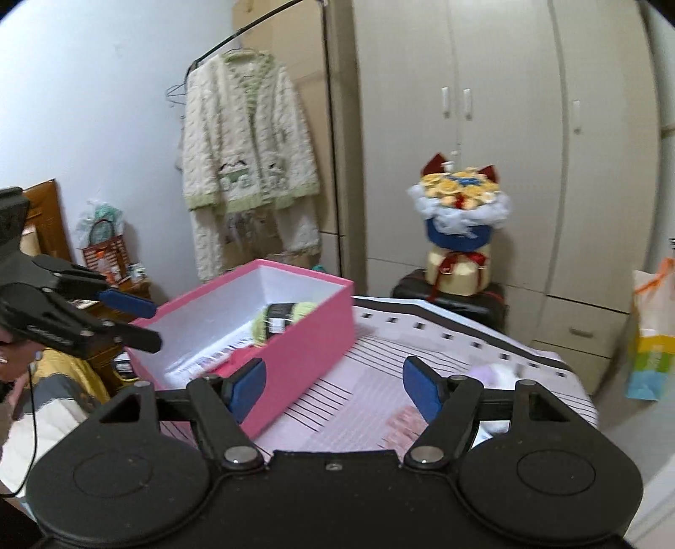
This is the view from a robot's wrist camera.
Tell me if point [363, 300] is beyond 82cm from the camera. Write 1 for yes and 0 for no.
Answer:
0
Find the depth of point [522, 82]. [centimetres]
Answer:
65.3
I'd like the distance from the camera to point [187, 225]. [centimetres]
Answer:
159.2
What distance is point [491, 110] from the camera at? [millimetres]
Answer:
754
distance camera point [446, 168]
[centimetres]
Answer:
77.9
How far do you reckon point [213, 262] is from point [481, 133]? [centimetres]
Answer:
106.4
